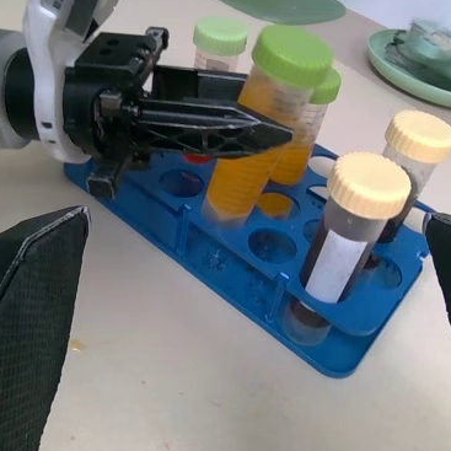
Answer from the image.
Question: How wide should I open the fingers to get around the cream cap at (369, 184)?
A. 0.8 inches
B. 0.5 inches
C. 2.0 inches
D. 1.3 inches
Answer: D

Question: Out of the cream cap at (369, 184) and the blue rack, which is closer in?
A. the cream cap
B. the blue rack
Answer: A

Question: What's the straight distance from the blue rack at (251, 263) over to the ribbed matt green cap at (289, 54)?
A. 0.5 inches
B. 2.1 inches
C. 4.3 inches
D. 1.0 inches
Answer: C

